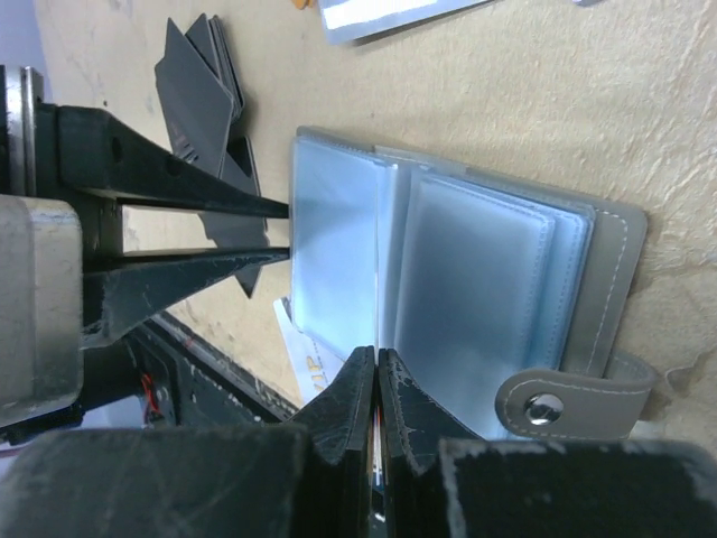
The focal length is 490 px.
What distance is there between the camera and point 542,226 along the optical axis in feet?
0.44

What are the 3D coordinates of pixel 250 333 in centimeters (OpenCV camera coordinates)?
(-7.2, 4.3, 32.8)

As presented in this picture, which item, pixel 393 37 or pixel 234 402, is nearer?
pixel 393 37

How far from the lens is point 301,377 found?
0.28 m

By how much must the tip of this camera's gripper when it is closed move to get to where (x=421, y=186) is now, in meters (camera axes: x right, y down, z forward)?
(0.016, -0.057, 0.021)

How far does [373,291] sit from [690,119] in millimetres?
121

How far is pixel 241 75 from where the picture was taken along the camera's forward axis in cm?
26.5

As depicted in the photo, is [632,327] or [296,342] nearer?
[632,327]

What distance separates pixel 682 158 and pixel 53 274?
140 millimetres

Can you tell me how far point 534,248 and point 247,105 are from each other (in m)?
0.19

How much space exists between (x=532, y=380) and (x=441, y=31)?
115 millimetres

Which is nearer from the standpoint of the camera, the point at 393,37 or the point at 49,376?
the point at 49,376

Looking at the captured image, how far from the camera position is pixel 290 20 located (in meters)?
0.22

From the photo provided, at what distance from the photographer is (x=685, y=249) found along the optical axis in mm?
118

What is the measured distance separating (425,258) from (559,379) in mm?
68

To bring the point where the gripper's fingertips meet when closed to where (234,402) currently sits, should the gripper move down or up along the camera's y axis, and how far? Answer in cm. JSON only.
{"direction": "down", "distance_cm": 7.2}

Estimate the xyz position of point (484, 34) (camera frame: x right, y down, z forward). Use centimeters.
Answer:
(3.9, -7.3, 14.9)

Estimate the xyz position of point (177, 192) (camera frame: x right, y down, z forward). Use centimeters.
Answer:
(-6.4, -2.7, 17.7)

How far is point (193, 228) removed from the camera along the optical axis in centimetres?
37.0

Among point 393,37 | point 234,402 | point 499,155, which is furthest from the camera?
point 234,402

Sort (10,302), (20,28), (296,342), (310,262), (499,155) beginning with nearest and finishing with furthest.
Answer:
(10,302) < (499,155) < (310,262) < (296,342) < (20,28)

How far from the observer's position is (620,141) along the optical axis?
12.5cm

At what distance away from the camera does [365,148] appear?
0.20m

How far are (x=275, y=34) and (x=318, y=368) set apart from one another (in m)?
0.17

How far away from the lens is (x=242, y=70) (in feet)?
0.86

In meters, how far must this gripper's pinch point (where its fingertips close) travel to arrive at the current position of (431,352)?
0.04

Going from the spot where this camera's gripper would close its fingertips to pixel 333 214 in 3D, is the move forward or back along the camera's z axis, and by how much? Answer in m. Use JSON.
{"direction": "forward", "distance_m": 0.058}
